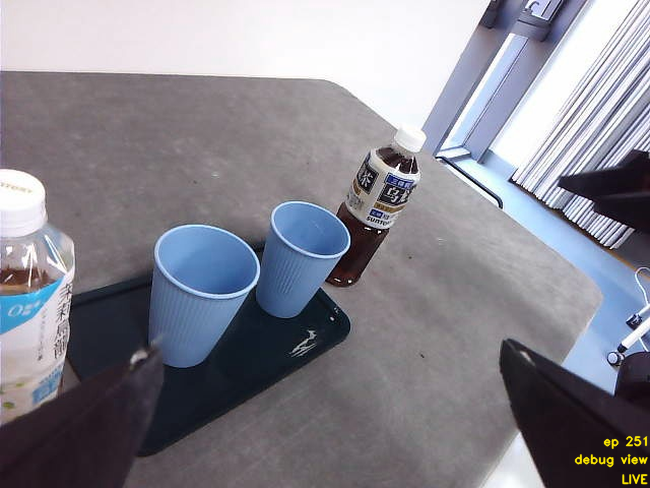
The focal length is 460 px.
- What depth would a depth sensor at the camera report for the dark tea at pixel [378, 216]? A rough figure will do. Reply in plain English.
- The camera is separated from the dark tea at pixel [378, 216] by 20 inches.
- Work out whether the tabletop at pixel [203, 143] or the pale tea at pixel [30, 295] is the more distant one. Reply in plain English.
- When the tabletop at pixel [203, 143] and the pale tea at pixel [30, 295] are compared by camera distance, the farther is the tabletop.
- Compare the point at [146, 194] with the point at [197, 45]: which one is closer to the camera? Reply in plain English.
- When the point at [146, 194] and the point at [197, 45] are compared by distance to the camera, the closer is the point at [146, 194].
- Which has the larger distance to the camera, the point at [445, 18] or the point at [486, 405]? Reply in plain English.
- Comparing the point at [486, 405] and the point at [445, 18], the more distant object is the point at [445, 18].
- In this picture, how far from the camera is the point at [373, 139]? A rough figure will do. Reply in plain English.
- The point at [373, 139] lies at roughly 39 inches from the camera.
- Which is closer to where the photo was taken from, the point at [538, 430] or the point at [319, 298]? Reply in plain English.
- For the point at [538, 430] versus the point at [319, 298], closer to the camera is the point at [538, 430].
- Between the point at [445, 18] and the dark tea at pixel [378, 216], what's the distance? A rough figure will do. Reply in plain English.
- The dark tea at pixel [378, 216] lies at a distance from the point at [445, 18] of about 44 inches.
